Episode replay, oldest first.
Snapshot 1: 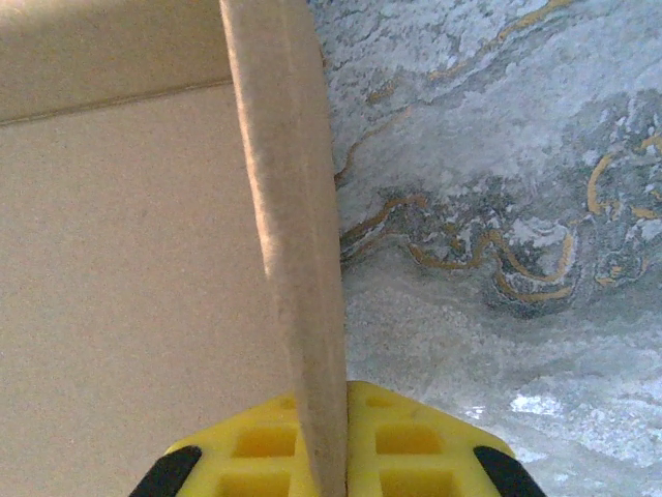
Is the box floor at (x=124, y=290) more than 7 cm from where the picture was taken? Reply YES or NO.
YES
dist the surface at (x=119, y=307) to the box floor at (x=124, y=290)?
0.5 cm
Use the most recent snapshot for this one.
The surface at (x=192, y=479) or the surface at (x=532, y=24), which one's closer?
The surface at (x=192, y=479)
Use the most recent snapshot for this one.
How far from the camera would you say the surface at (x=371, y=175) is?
10.3 cm
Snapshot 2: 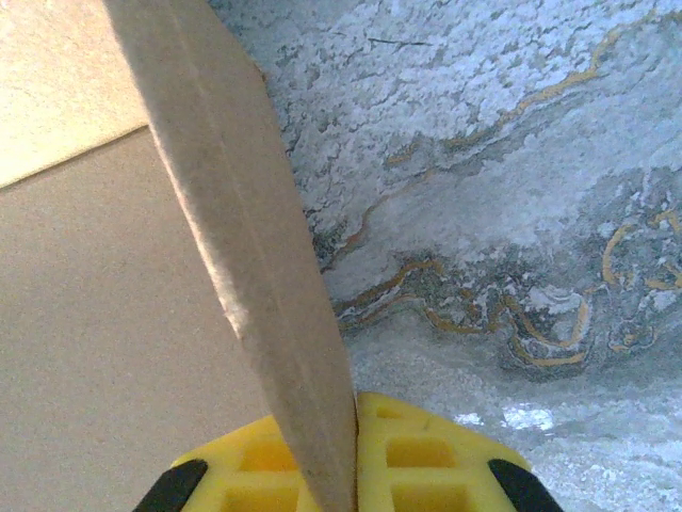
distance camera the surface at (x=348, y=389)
8.5 cm
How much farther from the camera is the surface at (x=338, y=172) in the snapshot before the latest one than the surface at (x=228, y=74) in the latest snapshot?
3.7 cm
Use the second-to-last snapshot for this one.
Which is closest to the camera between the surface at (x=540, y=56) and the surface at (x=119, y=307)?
The surface at (x=540, y=56)
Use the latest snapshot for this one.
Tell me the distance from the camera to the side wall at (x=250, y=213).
5.6 cm
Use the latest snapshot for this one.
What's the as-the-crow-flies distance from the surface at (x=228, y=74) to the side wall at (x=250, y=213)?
2.7 cm
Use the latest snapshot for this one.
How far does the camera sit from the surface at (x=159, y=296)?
11.4 cm
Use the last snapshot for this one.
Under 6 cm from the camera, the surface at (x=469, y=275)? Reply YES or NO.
NO
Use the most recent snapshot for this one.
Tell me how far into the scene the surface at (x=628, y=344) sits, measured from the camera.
9.7 cm
